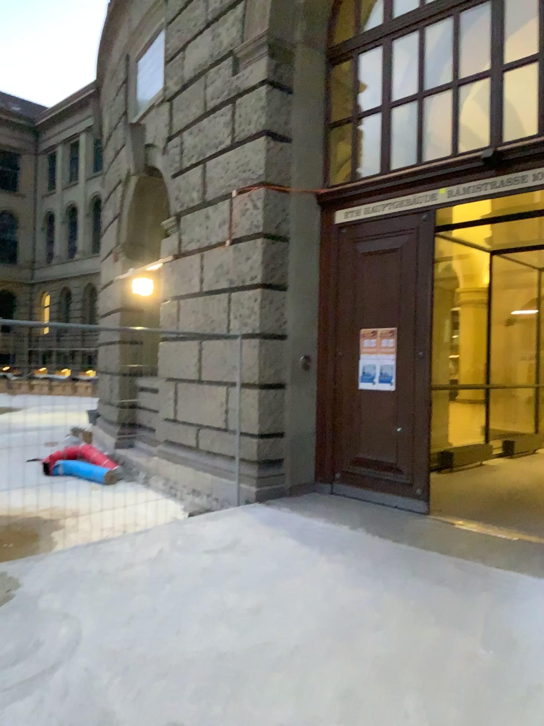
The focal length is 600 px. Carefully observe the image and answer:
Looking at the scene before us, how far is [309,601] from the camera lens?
3.60 meters

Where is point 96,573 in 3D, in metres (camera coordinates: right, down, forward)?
(-1.15, 1.44, 3.98)

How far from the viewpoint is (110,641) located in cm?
313

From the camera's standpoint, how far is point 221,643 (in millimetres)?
3098

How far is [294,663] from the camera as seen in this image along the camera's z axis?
2877mm

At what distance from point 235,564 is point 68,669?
150 cm

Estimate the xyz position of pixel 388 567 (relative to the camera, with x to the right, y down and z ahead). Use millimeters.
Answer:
(803, 1452, 4125)

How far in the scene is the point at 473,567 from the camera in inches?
164

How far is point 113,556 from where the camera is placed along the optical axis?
4.22 meters

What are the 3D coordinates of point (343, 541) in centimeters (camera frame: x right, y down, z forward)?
(54, 141, 455)

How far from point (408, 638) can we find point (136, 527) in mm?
2494

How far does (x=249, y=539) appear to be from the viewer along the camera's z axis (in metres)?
4.55

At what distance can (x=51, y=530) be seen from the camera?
14.8 feet

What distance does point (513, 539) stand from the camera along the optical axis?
15.6ft
